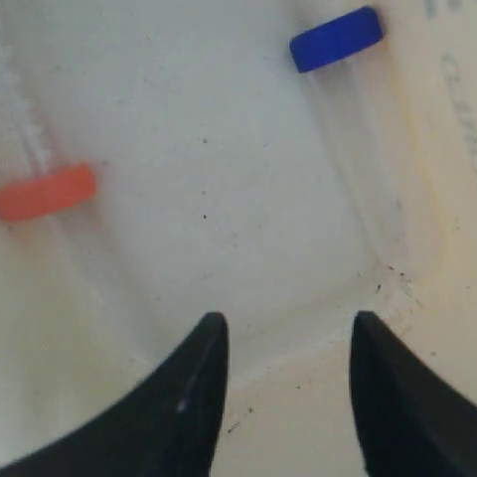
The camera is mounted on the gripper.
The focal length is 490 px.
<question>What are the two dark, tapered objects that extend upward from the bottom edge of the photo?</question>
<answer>Gripper fingers</answer>
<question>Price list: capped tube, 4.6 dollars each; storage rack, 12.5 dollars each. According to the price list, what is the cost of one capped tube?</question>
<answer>One capped tube costs 4.6 dollars.</answer>
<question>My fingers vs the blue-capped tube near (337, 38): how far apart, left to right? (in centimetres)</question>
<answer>right 1.7</answer>
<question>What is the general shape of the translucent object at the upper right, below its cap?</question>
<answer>Long and cylindrical</answer>
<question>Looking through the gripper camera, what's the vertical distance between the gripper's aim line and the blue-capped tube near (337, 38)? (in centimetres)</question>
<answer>up 7.1</answer>
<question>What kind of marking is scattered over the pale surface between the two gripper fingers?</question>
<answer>Small dark specks</answer>
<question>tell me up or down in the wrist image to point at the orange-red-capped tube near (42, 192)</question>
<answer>up</answer>
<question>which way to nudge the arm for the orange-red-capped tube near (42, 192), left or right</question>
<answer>left</answer>
